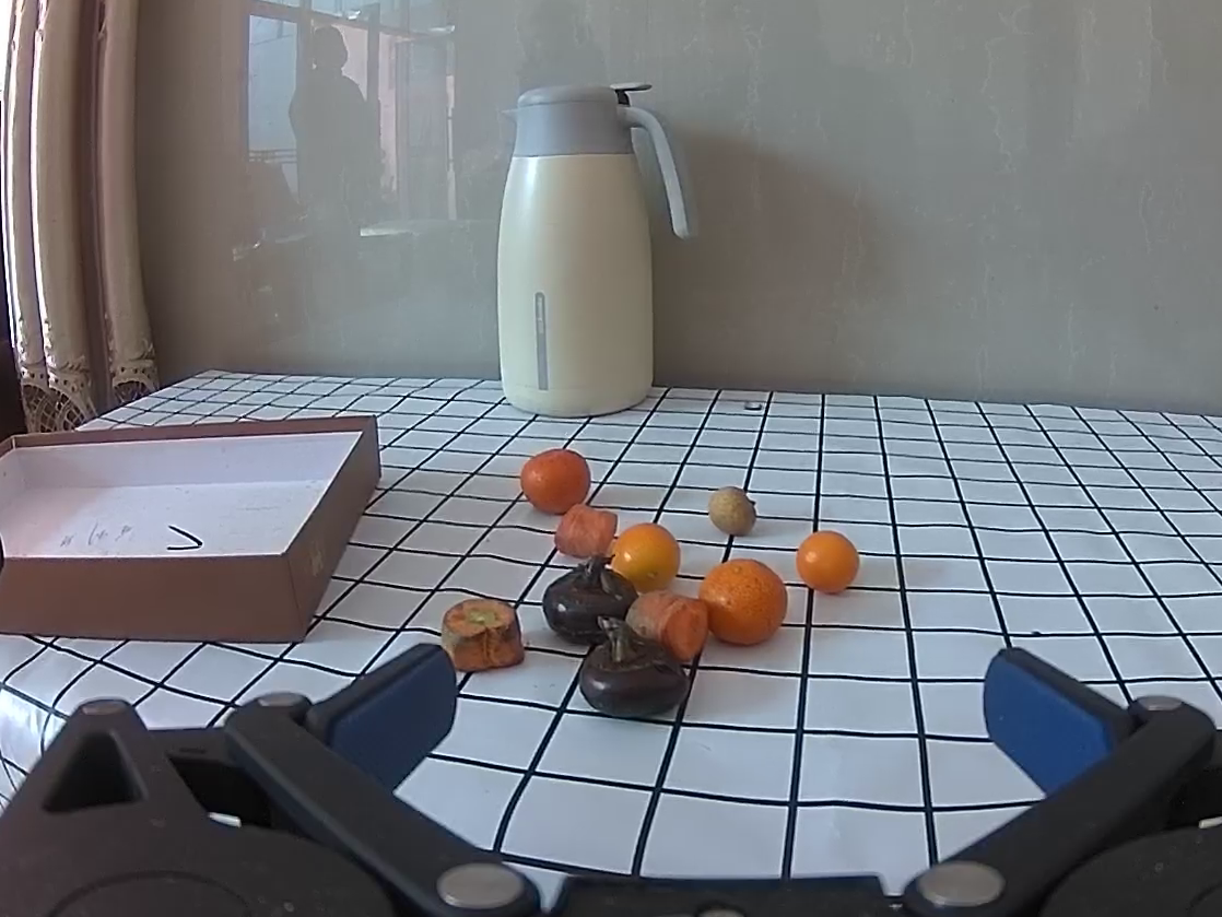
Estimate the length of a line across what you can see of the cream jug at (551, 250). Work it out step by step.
Physical span: about 13.1 cm
Endpoints: (496, 250), (650, 250)
Span in the image = 650 - 496 = 154 px
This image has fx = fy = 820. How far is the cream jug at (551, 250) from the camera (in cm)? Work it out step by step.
Distance from the camera = focal length * physical span / span in the image = 820 * 13.1 / 154 = 69.8 cm
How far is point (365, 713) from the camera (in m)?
0.098
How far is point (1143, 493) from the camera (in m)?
0.535
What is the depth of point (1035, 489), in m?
0.546
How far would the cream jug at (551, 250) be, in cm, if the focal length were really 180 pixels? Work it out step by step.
Distance from the camera = focal length * physical span / span in the image = 180 * 13.1 / 154 = 15.3 cm
